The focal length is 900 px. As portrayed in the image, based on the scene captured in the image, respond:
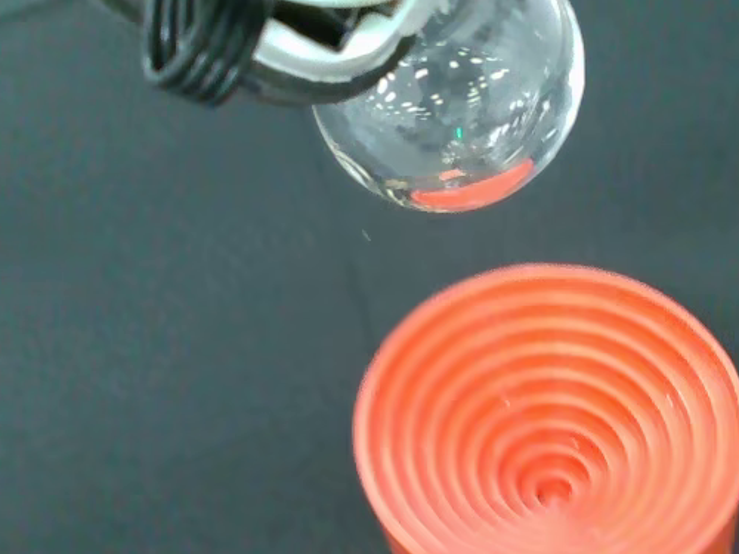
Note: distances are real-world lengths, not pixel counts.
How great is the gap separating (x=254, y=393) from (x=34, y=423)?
0.253 ft

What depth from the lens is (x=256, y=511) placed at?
278mm

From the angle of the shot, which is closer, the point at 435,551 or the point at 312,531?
the point at 435,551

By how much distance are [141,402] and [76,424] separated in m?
0.02

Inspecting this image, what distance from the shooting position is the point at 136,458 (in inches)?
11.73

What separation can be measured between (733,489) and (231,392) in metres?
0.17

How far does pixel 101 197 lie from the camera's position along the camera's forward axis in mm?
382

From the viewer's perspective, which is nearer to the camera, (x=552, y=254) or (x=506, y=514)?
(x=506, y=514)

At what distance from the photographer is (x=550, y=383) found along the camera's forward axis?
0.812 ft

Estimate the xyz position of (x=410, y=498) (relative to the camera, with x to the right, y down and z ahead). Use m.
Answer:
(0.010, 0.054, 0.221)

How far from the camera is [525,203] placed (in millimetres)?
342

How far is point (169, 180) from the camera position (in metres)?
0.38

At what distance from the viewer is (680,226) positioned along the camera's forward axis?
322 mm

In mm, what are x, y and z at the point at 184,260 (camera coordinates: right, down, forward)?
(-72, -6, 351)

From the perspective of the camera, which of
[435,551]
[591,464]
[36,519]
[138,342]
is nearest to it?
[435,551]

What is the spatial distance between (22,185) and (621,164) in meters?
0.25

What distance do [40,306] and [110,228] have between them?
0.04 m

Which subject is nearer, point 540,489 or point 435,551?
point 435,551

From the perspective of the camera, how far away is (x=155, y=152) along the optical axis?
1.296ft

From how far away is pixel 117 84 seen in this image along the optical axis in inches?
16.96

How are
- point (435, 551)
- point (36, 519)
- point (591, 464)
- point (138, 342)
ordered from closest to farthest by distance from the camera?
point (435, 551) < point (591, 464) < point (36, 519) < point (138, 342)

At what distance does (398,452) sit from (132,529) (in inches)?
4.02

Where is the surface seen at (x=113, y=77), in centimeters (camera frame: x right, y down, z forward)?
(-12.2, -9.5, 43.5)
